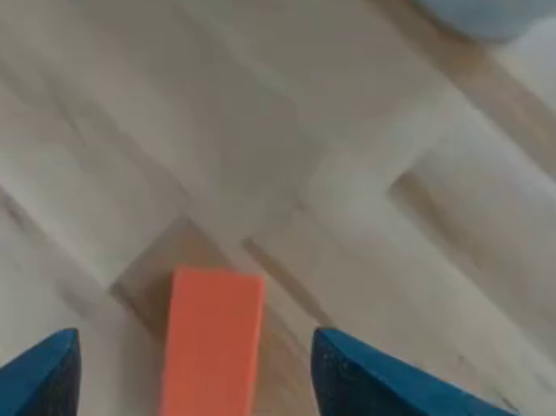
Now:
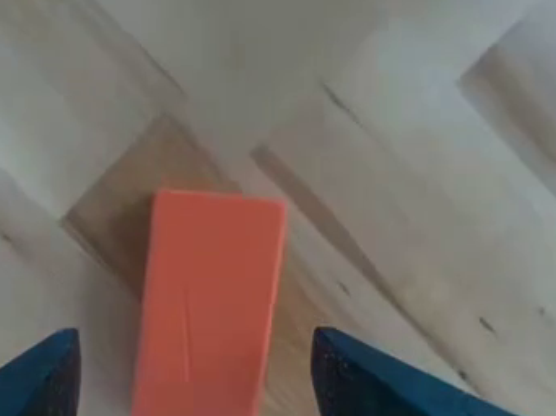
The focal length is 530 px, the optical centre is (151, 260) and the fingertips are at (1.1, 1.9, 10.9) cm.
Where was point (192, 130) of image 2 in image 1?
[201, 227]
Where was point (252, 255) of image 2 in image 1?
[241, 312]
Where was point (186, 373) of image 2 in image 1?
[196, 396]
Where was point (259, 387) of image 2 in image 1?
[248, 406]
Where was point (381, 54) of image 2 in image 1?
[330, 174]
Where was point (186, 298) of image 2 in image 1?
[195, 341]
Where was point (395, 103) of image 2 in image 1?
[342, 207]
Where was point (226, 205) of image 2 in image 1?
[224, 278]
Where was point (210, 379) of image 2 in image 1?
[213, 400]
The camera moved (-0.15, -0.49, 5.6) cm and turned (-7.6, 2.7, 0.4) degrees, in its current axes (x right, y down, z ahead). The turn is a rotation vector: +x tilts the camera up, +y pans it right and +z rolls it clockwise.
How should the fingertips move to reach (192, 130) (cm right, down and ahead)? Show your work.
Match in image 1: (201, 227)
Lens distortion: small
Corrected for the turn = (201, 227) rotated by (7.6, -2.7, -0.4) degrees = (176, 155)
Disparity in y = 155 - 130 = 25 px
Pixels from centre = 155 - 260 = -105 px
Depth = (focal length * move down - pixels from centre * move ahead) / disparity = (530 * (-0.49) - (-105) * 5.6) / 25 = (-259.7 - (-588)) / 25 = 328.3 / 25 = 13.1 cm
Right of the camera = (x - centre x) * depth / focal length = (192 - 151) * 13.1 / 530 = 1.0 cm
Down from the camera = (y - centre y) * depth / focal length = (130 - 260) * 13.1 / 530 = -3.2 cm
From the fingertips = (right, down, depth) - fingertips = (1.0, -3.2, 13.1) - (1.1, 1.9, 10.9) = (-0.1, -5.1, 2.2) cm
Is that point where the fingertips would close? no
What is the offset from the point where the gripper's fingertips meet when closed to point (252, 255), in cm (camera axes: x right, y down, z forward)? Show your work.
Match in image 1: (241, 312)
Lens distortion: small
Corrected for the turn = (241, 312) rotated by (7.6, -2.7, -0.4) degrees = (215, 241)
Disparity in x = 215 - 252 = -37 px
Pixels from centre = 215 - 151 = 64 px
Depth = (focal length * move right - pixels from centre * move ahead) / disparity = (530 * (-0.15) - 64 * 5.6) / (-37) = (-79.5 - 358.4) / (-37) = -437.9 / (-37) = 11.8 cm
Right of the camera = (x - centre x) * depth / focal length = (252 - 151) * 11.8 / 530 = 2.2 cm
Down from the camera = (y - centre y) * depth / focal length = (255 - 260) * 11.8 / 530 = -0.1 cm
From the fingertips = (right, down, depth) - fingertips = (2.2, -0.1, 11.8) - (1.1, 1.9, 10.9) = (1.1, -2.0, 0.9) cm
Is that point where the fingertips would close? no
